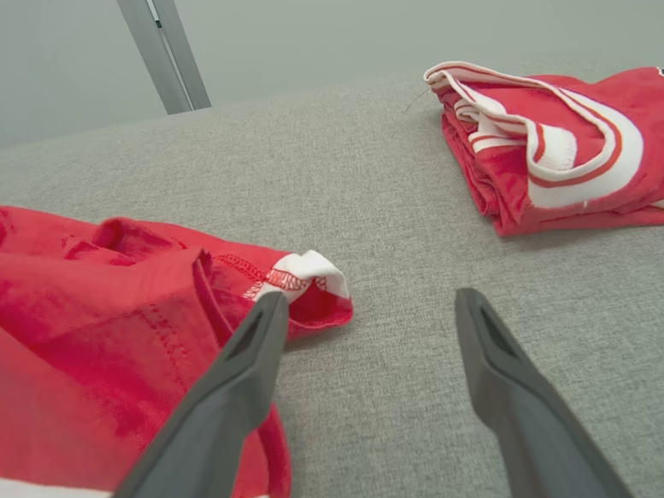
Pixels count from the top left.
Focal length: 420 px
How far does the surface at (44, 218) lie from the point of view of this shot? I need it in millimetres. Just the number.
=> 220
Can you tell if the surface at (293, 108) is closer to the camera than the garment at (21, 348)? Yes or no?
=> no
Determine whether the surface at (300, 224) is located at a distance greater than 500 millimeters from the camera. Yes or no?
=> no
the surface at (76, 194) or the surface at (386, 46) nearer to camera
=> surface at (76, 194)
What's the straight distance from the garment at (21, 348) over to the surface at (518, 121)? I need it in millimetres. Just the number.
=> 200
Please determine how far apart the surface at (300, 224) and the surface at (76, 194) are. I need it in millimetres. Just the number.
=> 165
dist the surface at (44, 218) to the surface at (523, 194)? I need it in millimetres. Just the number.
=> 234
